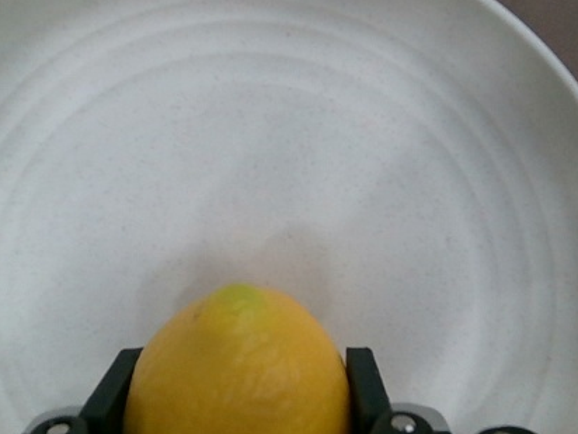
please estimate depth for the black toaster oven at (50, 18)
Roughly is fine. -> not found
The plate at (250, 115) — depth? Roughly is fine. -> 15cm
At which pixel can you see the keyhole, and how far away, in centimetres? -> not in view
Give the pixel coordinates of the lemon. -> (236, 398)
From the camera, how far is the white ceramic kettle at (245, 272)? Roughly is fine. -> not found
